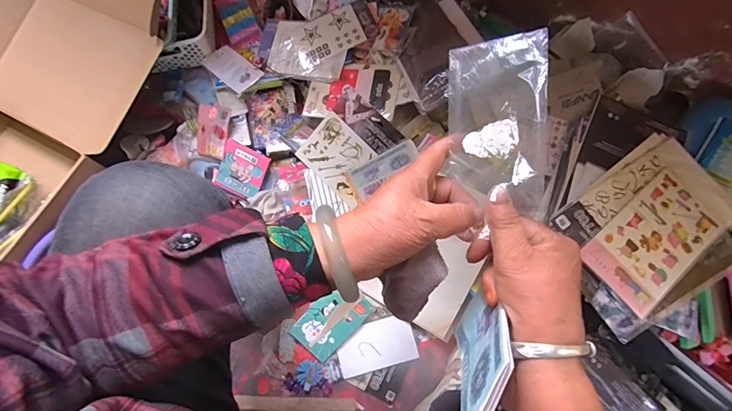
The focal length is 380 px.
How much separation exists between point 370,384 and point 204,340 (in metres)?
0.535

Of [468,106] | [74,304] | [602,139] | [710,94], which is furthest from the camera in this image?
[710,94]

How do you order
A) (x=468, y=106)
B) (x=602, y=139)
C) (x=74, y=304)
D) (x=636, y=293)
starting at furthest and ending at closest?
(x=602, y=139), (x=636, y=293), (x=468, y=106), (x=74, y=304)

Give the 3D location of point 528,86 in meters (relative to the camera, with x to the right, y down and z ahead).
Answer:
(0.119, -0.087, 0.281)

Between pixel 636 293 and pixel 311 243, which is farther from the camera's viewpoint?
pixel 636 293

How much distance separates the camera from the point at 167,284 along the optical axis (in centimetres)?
24.7

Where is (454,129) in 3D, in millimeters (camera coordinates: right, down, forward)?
(72, -62, 313)

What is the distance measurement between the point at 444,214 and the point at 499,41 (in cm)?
14.5

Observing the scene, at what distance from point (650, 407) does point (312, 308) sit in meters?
0.616

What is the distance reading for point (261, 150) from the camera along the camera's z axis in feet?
2.439

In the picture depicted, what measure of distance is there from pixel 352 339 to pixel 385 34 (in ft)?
1.968

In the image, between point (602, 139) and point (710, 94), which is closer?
point (602, 139)

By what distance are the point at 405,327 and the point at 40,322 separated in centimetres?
59.6

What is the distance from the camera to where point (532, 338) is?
0.236 metres

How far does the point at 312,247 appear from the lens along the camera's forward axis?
26.1 cm

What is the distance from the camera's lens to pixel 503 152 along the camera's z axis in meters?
0.285

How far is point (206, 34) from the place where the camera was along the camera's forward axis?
78.0cm

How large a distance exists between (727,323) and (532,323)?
668 millimetres

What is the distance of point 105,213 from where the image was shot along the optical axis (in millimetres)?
307

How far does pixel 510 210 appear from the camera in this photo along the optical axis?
270 mm

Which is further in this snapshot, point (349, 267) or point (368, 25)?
point (368, 25)

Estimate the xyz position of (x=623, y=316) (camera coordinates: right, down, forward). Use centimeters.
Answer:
(36.9, 15.9, 54.9)

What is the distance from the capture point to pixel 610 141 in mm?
647
